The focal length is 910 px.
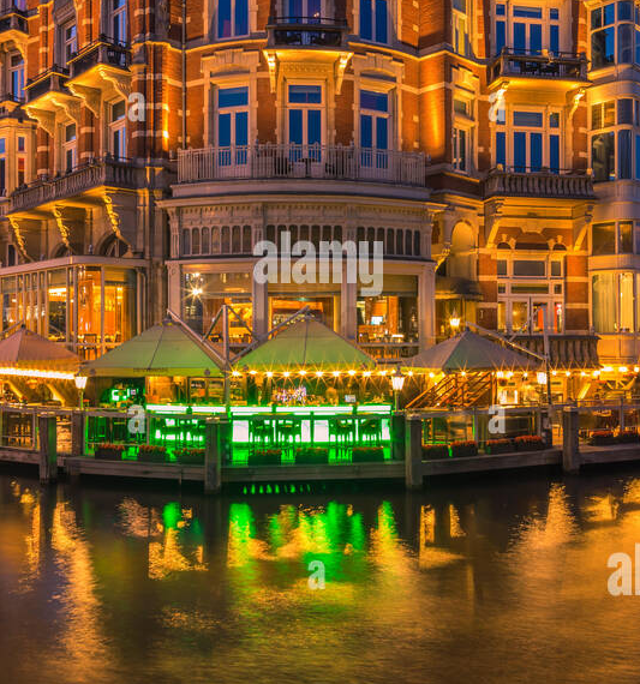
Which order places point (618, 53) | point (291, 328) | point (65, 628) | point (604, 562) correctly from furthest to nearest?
point (618, 53), point (291, 328), point (604, 562), point (65, 628)

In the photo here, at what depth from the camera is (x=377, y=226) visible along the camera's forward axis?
31039mm

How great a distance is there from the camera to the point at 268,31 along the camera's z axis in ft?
99.6

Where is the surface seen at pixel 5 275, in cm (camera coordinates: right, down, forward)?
(-1427, -306, 4097)

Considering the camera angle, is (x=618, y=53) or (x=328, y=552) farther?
(x=618, y=53)

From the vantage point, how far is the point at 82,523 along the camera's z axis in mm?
17033

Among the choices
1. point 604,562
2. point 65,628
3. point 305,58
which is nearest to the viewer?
point 65,628

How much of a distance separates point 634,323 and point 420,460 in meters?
19.8

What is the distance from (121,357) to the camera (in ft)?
71.2

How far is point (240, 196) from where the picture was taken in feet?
98.6

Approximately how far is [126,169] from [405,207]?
9949mm

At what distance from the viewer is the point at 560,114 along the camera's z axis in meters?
37.4

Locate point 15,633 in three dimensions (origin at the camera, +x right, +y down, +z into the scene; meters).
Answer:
(-3.61, 3.43, 10.78)

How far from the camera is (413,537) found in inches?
621

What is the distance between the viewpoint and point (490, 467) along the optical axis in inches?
860

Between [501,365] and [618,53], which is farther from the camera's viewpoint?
[618,53]

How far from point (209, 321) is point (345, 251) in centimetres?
520

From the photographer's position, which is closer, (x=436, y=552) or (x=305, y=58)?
(x=436, y=552)

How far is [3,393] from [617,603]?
866 inches

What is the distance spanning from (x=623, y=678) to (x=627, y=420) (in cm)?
1691

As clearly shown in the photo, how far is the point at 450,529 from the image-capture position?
16296 millimetres

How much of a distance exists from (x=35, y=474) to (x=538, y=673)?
1666 cm

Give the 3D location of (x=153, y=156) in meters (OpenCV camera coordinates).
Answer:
(-5.94, -6.62, 32.02)
